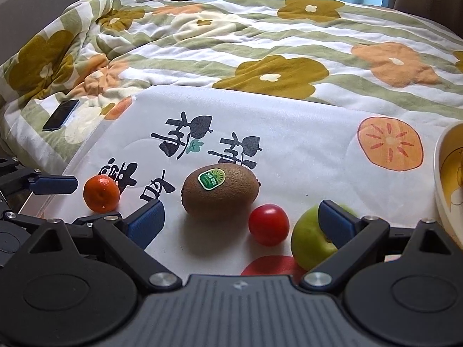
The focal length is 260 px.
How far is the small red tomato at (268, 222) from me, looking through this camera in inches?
Roughly 7.4 inches.
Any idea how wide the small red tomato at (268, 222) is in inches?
Roughly 1.2 inches.
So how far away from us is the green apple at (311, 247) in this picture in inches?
Roughly 6.0 inches.
